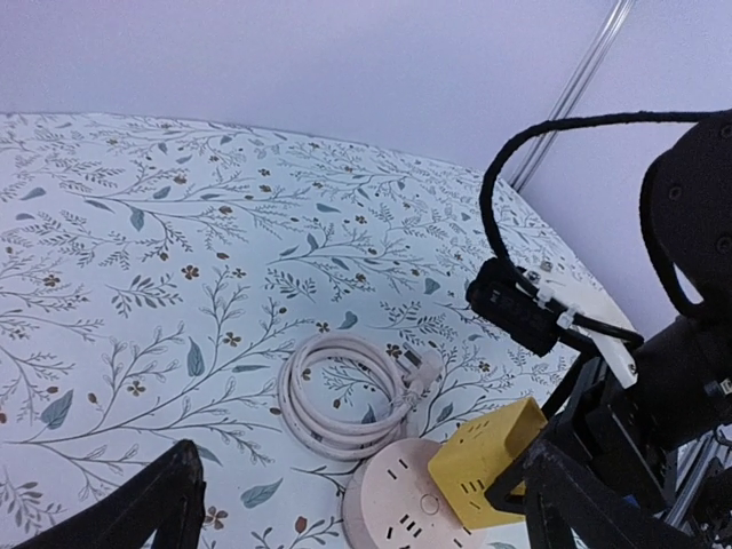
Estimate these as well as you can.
Lining my fingers up with the disc at column 388, row 504 takes a sideways move of 1.5 cm to the right.
The side of the gripper that the block at column 490, row 463 is on is the right.
To be level with the block at column 490, row 463, the gripper must still advance 6.3 cm.
The forward offset of the disc at column 388, row 504 from the gripper's fingertips along the approach axis is 6.8 cm.
